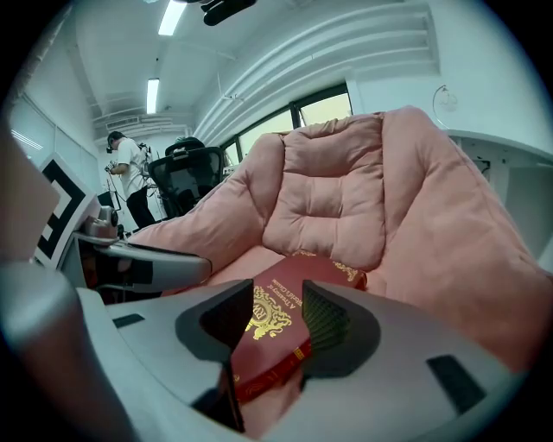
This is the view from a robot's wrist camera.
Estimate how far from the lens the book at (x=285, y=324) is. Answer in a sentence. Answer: The distance from the camera to the book at (x=285, y=324) is 14.9 cm.
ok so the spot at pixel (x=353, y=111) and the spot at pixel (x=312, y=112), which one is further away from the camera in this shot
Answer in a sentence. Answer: Between the spot at pixel (x=353, y=111) and the spot at pixel (x=312, y=112), the more distant from the lens is the spot at pixel (x=312, y=112).
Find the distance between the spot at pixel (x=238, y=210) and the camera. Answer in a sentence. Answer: Looking through the camera, the spot at pixel (x=238, y=210) is about 37.2 cm away.
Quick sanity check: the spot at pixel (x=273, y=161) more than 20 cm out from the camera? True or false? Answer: True
